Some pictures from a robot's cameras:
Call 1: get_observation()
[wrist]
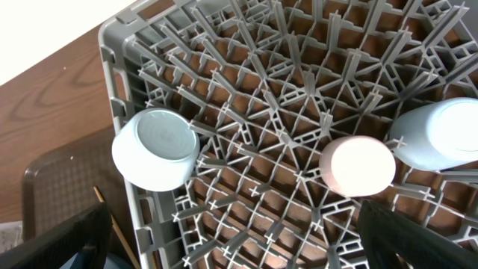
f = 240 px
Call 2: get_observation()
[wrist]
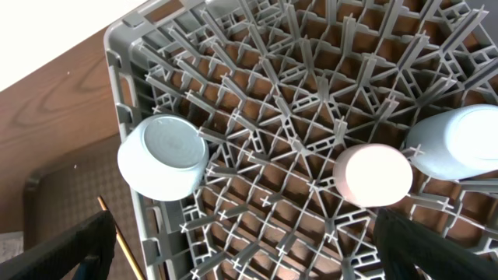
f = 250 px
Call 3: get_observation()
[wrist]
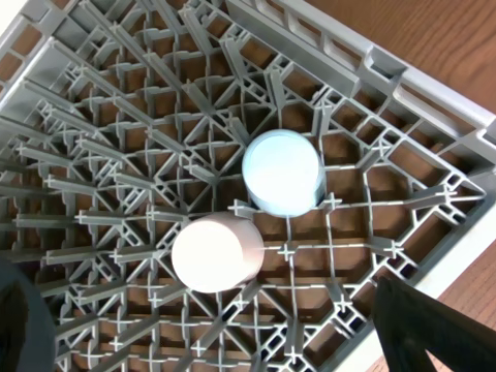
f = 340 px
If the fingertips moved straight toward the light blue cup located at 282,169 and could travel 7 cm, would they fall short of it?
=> Yes
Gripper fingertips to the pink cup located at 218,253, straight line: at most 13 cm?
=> No
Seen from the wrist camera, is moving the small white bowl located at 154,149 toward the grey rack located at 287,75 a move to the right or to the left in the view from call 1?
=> Right
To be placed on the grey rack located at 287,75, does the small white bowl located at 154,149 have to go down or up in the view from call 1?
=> Up
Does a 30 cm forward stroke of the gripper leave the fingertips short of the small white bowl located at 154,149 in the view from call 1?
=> No
